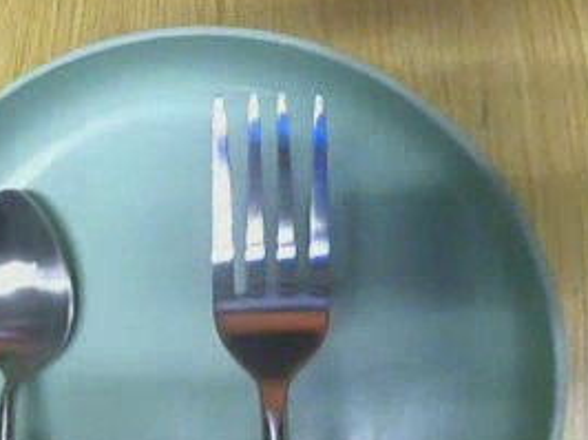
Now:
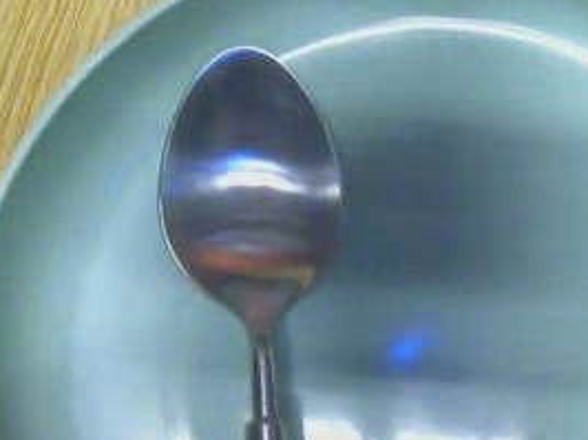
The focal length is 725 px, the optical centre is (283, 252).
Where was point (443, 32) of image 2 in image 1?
[145, 125]
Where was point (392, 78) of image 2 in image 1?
[117, 171]
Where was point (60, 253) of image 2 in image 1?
out of view
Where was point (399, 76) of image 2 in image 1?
[121, 168]
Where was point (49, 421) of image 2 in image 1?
out of view
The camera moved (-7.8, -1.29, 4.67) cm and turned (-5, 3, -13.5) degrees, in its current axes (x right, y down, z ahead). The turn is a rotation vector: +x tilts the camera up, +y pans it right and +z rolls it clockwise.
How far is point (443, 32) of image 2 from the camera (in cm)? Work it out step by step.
Match in image 1: (145, 125)
Lens distortion: too large to triangulate
Estimated depth ≈ 16.4 cm
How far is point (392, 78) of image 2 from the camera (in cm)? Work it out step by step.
Match in image 1: (117, 171)
Lens distortion: too large to triangulate
Estimated depth ≈ 16.6 cm
